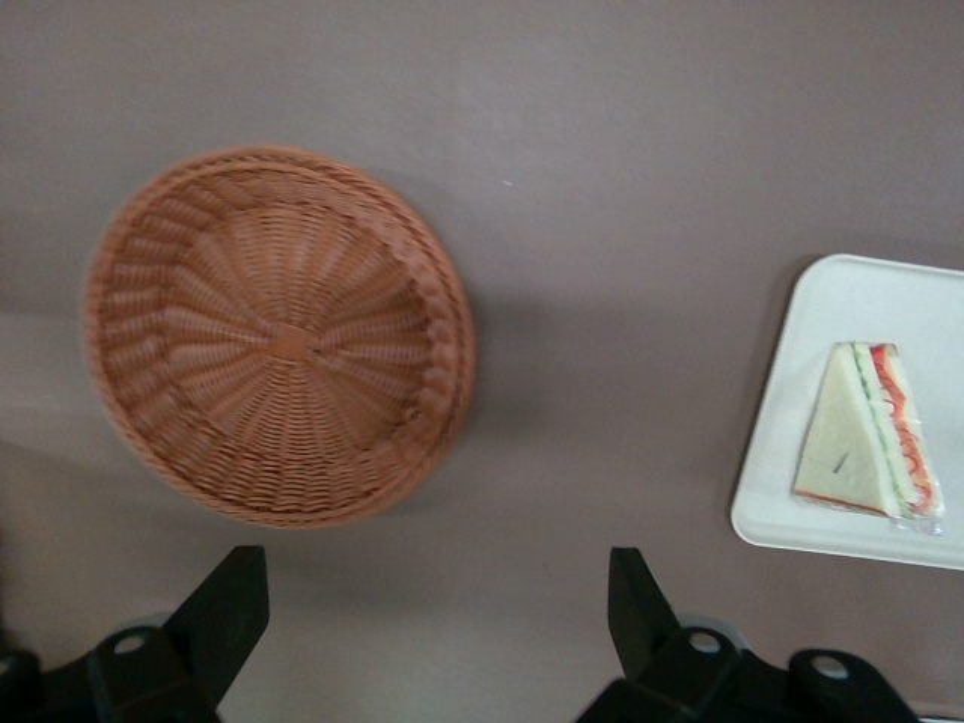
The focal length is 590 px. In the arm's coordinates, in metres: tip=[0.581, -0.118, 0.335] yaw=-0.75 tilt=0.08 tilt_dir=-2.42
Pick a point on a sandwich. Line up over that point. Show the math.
Sandwich: pixel (865, 437)
Where the gripper would land: (470, 346)
Error right in the image ≈ 0.303 m
Error up in the image ≈ -0.074 m
Image right, in the arm's axes = (cos(yaw), sin(yaw)) = (cos(-0.75), sin(-0.75)) = (0.732, -0.682)
Image up, in the arm's axes = (-sin(yaw), cos(yaw)) = (0.682, 0.732)
Move = error right × image right + error up × image up = 0.303 × (0.732, -0.682) + (-0.074) × (0.682, 0.732) = (0.171, -0.261) m
New position = tip + move = (0.581, -0.118) + (0.171, -0.261) = (0.752, -0.379) m
Distance to move = √(0.171² + (-0.261)²) = 0.312 m
Lined up already (within 0.02 m)? 0.312 ≥ 0.02, so no
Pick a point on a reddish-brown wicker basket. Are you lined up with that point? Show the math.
Reddish-brown wicker basket: pixel (279, 333)
Where the gripper would land: (470, 346)
Error right in the image ≈ -0.156 m
Error up in the image ≈ 0.005 m
Image right, in the arm's axes = (cos(yaw), sin(yaw)) = (cos(-0.75), sin(-0.75)) = (0.732, -0.682)
Image up, in the arm's axes = (-sin(yaw), cos(yaw)) = (0.682, 0.732)
Move = error right × image right + error up × image up = -0.156 × (0.732, -0.682) + 0.005 × (0.682, 0.732) = (-0.111, 0.110) m
New position = tip + move = (0.581, -0.118) + (-0.111, 0.110) = (0.470, -0.008) m
Distance to move = √((-0.111)² + 0.110²) = 0.156 m
Lined up (within 0.02 m)? 0.156 ≥ 0.02, so no
